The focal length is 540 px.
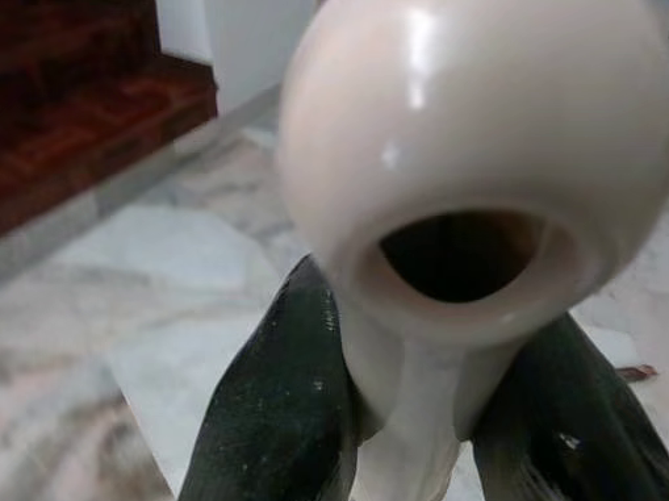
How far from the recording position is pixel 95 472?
2.856ft

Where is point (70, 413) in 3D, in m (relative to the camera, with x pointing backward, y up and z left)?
(-0.942, -0.278, 0.450)

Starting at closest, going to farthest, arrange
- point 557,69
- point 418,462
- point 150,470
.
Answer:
1. point 557,69
2. point 418,462
3. point 150,470

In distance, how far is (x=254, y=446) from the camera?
0.057 meters

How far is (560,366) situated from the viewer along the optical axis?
63mm

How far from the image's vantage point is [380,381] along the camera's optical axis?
0.064m

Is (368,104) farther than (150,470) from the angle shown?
No

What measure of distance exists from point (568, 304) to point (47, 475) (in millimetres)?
1000

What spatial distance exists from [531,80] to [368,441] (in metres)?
0.055

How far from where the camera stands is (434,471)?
8.6 cm

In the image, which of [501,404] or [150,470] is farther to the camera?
[150,470]

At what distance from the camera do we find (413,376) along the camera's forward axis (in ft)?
0.201

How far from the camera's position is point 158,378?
996mm

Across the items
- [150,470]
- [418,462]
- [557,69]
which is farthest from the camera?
[150,470]

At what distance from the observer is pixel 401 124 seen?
1.98 inches

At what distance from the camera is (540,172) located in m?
0.050

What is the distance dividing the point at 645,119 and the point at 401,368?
3.7 centimetres

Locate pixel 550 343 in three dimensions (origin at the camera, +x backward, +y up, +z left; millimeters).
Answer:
(-65, -12, -27)

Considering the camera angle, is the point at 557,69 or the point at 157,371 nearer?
the point at 557,69

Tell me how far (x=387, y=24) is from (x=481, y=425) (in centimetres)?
5.4

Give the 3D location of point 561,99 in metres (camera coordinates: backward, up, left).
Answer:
(-0.048, 0.014, -0.021)
